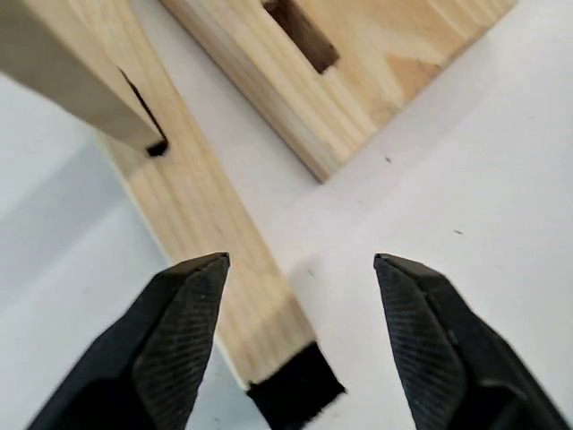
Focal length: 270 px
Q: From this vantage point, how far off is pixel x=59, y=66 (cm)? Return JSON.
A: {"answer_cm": 6.1}
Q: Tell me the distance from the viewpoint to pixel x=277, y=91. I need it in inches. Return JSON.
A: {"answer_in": 4.7}
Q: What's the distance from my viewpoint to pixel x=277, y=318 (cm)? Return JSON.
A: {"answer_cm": 11.8}
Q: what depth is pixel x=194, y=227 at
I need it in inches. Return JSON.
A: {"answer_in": 4.7}
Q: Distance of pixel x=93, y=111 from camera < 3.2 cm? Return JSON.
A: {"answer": false}
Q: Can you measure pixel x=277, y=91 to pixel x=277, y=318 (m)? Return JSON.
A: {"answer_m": 0.099}
